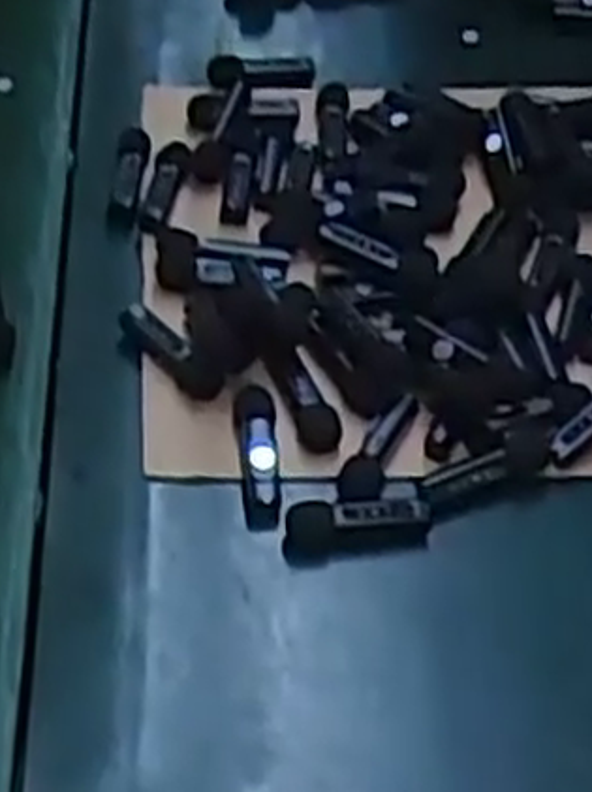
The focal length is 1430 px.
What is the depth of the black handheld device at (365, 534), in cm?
65.0
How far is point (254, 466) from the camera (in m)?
0.663
